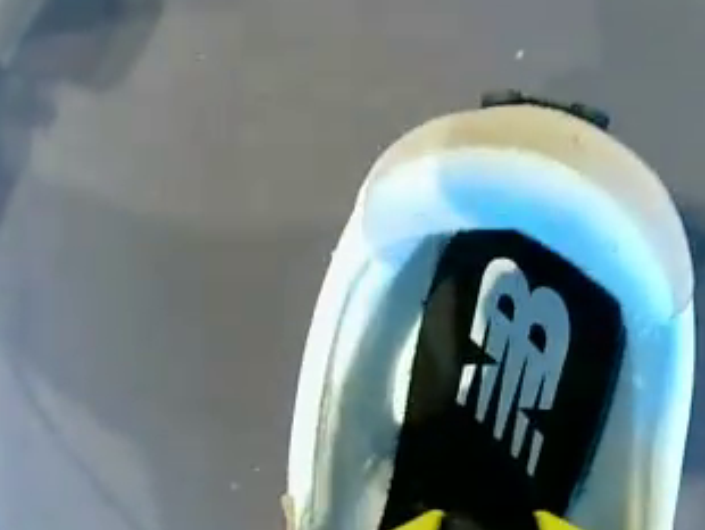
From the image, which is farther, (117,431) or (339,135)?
(117,431)

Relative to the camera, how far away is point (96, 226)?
0.782ft

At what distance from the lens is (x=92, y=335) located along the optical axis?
241 mm

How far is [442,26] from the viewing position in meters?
0.174

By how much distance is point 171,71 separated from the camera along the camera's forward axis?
0.221 metres

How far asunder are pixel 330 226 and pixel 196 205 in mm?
69

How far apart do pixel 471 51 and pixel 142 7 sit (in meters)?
0.196

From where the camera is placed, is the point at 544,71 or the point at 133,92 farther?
the point at 133,92

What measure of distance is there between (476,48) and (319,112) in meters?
0.067

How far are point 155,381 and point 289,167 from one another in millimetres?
123

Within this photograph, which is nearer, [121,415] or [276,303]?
[276,303]

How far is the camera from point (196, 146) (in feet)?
0.698

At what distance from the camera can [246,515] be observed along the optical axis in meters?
0.209

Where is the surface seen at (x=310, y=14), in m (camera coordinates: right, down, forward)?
(-0.026, -0.111, 0.194)

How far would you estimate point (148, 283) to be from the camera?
0.224 meters

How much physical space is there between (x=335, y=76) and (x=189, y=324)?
4.90 inches

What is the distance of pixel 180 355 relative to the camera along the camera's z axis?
0.217m

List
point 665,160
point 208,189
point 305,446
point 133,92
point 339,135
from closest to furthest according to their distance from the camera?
point 305,446 → point 665,160 → point 339,135 → point 208,189 → point 133,92

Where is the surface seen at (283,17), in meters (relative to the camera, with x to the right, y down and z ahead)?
(-0.039, -0.113, 0.199)

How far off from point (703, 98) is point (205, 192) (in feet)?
0.688

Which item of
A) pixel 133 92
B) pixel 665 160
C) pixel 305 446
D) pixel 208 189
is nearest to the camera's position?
pixel 305 446

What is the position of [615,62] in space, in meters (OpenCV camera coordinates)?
(0.092, -0.082, 0.151)

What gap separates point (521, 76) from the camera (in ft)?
0.536
